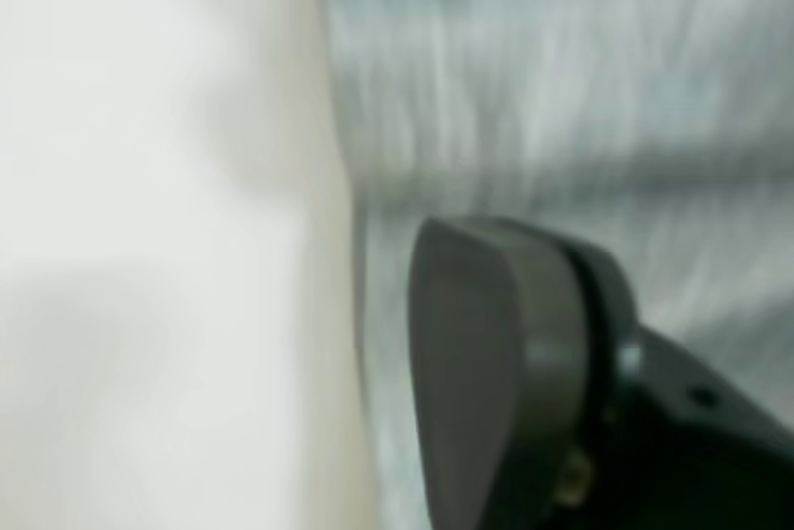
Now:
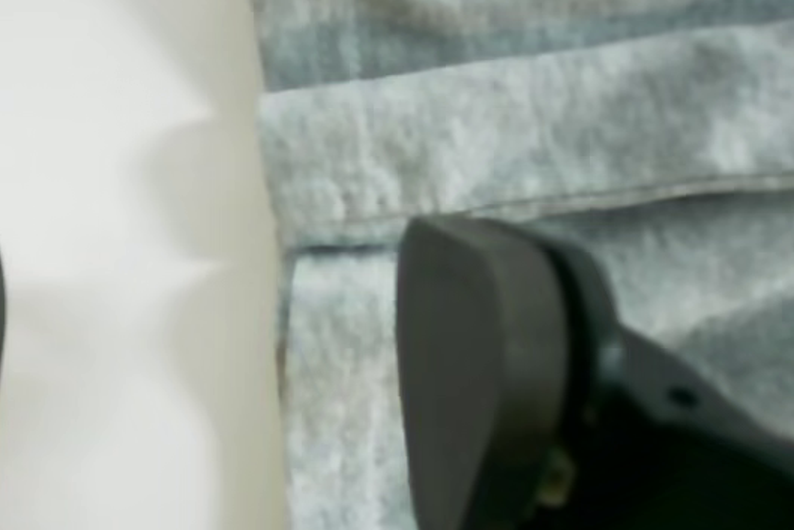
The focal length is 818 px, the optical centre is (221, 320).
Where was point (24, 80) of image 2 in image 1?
[77, 338]
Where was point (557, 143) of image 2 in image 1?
hidden
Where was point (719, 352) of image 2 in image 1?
out of view
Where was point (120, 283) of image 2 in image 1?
out of view
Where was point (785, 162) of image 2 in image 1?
out of view
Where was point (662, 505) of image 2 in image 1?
on the gripper
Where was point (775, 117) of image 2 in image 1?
out of view
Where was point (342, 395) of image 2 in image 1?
out of view
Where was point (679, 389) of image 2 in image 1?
on the gripper
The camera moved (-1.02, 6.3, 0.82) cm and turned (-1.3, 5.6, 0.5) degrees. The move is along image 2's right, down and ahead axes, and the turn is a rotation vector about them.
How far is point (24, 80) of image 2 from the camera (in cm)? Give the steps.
Same point in image 1: (77, 338)
Lens distortion: small
With the camera's turn undone = (77, 338) rotated by (1.3, -5.6, -0.5) degrees = (-7, 321)
Shift in y = 321 − 80 = 241 px
Pixels from centre = 321 − 320 = 1 px
Depth = (focal length × move down − pixels from centre × move ahead) ÷ shift = (818 × 6.3 − 1 × 0.82) ÷ 241 = (5153.4 − 0.82) ÷ 241 = 5152.58 ÷ 241 = 21.4 cm
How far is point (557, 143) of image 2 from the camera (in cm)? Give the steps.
Same point in image 1: hidden, so can't triangulate
Estimated depth ≈ 17.3 cm
